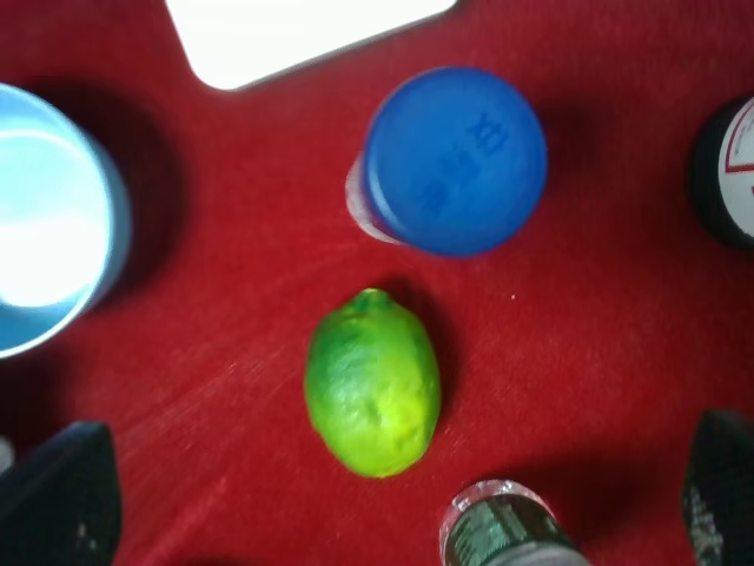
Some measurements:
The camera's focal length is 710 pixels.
**Question:** After going 10 cm forward, am I still short of the blue cap? Return JSON.
**Answer:** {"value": false}

**Question:** The blue cap: lateral and vertical shift needed to align the TCP? In cm, please. A rough figure will do. Return JSON. Positive means right and down.
**Answer:** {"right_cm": 2, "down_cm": -4}

